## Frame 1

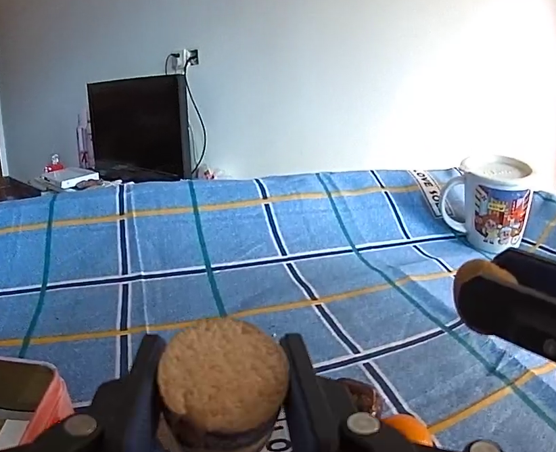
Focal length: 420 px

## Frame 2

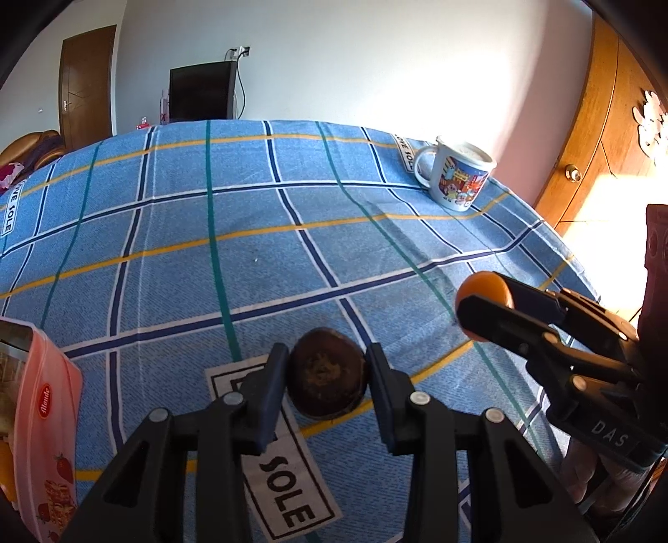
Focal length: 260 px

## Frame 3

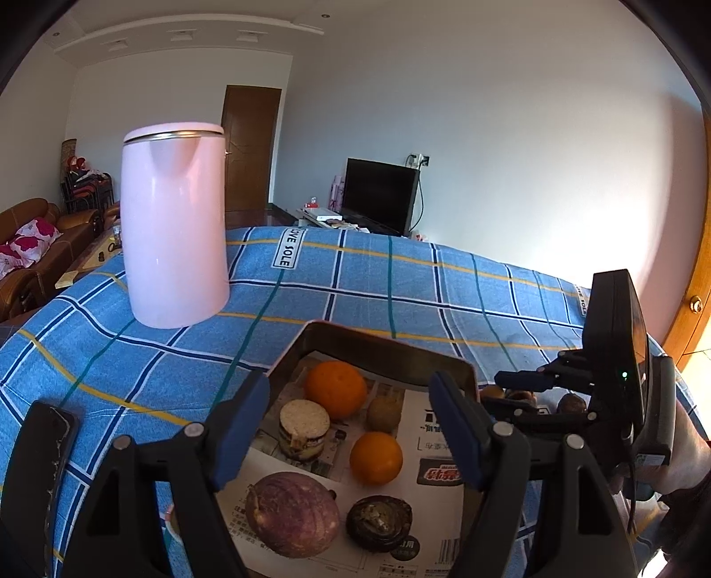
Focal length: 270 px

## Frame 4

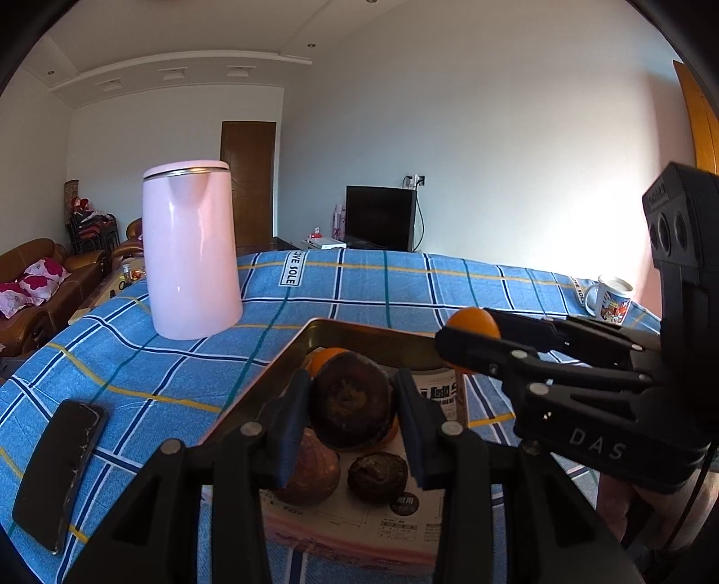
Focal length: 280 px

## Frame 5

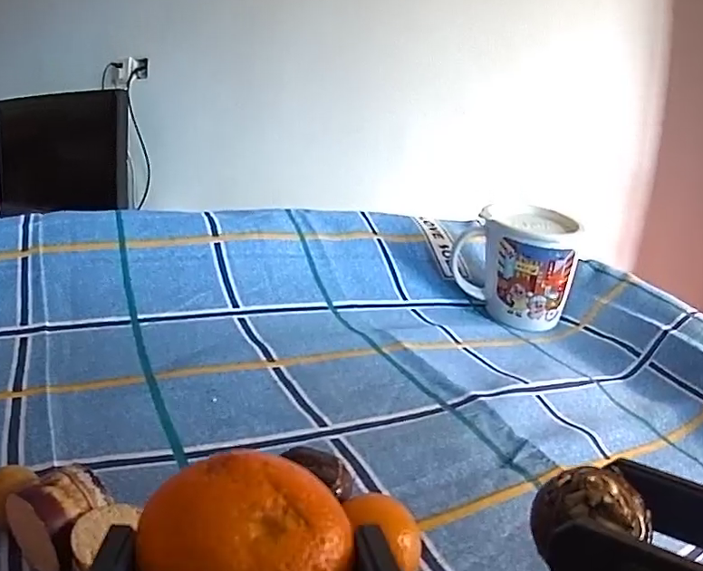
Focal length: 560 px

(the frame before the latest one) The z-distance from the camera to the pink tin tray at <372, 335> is 26.9cm.
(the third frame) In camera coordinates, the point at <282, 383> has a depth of 20.4cm.
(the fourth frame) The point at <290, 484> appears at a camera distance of 11.7cm.
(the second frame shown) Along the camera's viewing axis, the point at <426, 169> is 36.1cm out.
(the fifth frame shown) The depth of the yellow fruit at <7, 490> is 16.2cm.
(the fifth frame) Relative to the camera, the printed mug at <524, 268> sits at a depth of 46.5cm.
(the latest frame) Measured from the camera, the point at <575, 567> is 11.6cm away.
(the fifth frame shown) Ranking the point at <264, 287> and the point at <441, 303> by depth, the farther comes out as the point at <441, 303>.
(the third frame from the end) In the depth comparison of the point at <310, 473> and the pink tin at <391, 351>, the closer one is the point at <310, 473>.
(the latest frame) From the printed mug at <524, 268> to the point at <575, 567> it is 37.0cm.
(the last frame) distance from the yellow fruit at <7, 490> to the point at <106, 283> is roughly 23.6cm
